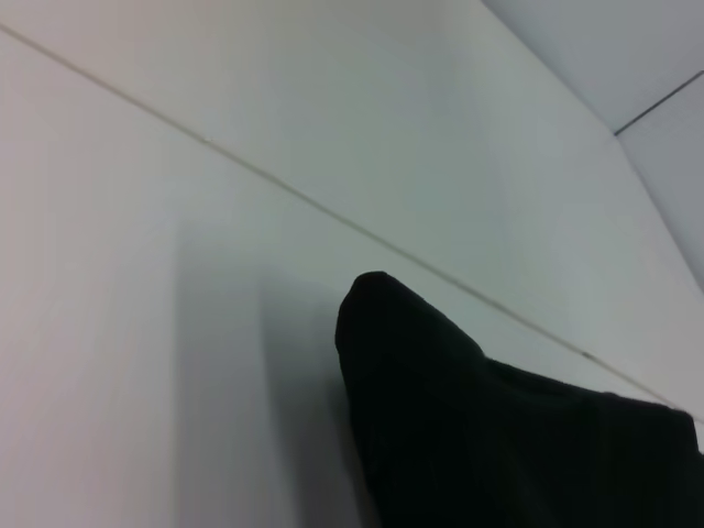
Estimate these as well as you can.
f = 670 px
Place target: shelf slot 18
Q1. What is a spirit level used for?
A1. It is used to check whether a surface is perfectly horizontal or vertical.

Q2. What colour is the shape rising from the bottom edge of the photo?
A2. It is black or a very dark shade.

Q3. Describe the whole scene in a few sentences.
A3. A plain, pale surface fills most of the view, crossed diagonally by a thin line. A dark shape with a rounded, uneven outline rises from the bottom edge towards the right, with soft shadows beside it. In the top right corner there is a greyer area with a short dark line across it.

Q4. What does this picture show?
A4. It shows a close view of a smooth surface with a seam-like line across it and an unidentified object partly in front of it.

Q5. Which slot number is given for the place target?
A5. Slot 18

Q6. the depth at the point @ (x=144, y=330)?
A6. approximately 20.8 cm

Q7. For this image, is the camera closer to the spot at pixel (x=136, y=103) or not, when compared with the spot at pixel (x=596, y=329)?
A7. yes

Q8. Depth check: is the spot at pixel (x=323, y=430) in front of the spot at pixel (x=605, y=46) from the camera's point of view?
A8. yes

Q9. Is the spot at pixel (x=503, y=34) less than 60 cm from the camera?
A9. no

